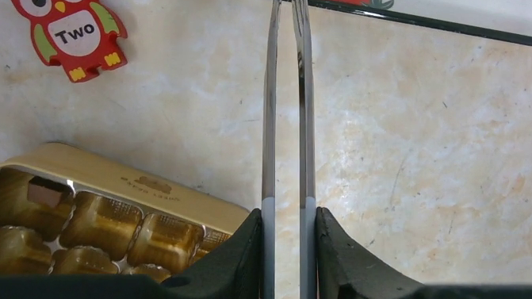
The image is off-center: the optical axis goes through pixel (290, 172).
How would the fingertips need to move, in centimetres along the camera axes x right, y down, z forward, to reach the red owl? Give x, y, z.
(-13.7, -11.2, 7.0)

